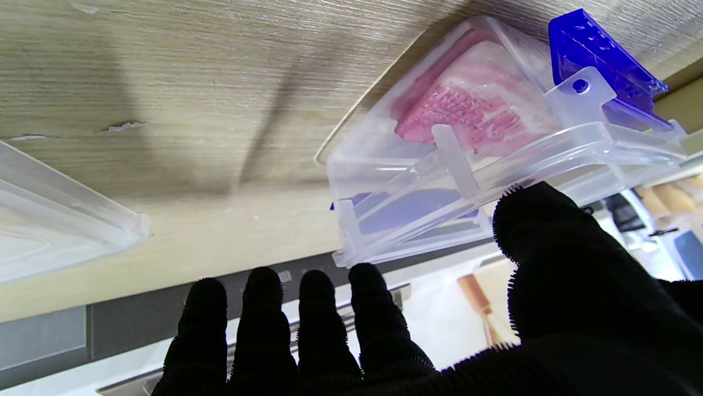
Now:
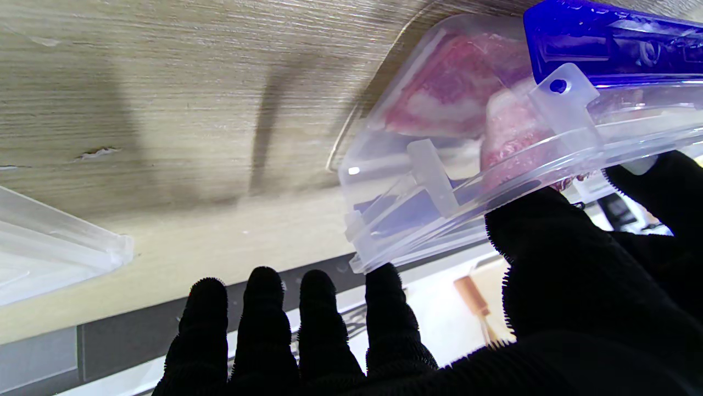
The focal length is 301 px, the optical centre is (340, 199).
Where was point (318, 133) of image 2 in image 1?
[336, 117]
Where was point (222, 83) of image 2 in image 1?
[248, 60]
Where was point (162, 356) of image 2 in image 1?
[168, 341]
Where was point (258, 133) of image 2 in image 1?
[278, 115]
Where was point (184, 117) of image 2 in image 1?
[209, 94]
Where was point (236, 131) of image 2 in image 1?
[258, 110]
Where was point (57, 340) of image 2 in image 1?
[67, 318]
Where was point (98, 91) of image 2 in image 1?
[130, 62]
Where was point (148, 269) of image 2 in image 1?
[160, 251]
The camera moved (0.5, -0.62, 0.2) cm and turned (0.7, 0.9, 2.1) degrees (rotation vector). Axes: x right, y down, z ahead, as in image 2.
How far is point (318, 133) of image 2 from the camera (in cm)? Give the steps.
Same point in image 1: (336, 117)
Lens distortion: small
With the camera's turn undone = (336, 117) rotated by (-0.7, -0.9, -2.1) degrees = (328, 121)
Disparity in y = 121 - 133 = -12 px
Pixels from centre = 121 - 199 = -78 px
Depth = (focal length * move down - pixels from centre * move ahead) / disparity = (301 * (-0.62) - (-78) * 0.2) / (-12) = (-186.62 - (-15.6)) / (-12) = -171.02 / (-12) = 14.3 cm
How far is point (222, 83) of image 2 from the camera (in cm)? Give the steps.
Same point in image 1: (248, 60)
Lens distortion: small
With the camera's turn undone = (248, 60) rotated by (-0.7, -0.9, -2.1) degrees = (238, 67)
Disparity in x = 238 - 222 = 16 px
Pixels from centre = 238 - 340 = -102 px
Depth = (focal length * move right - pixels from centre * move ahead) / disparity = (301 * 0.5 - (-102) * 0.2) / 16 = (150.5 - (-20.4)) / 16 = 170.9 / 16 = 10.7 cm
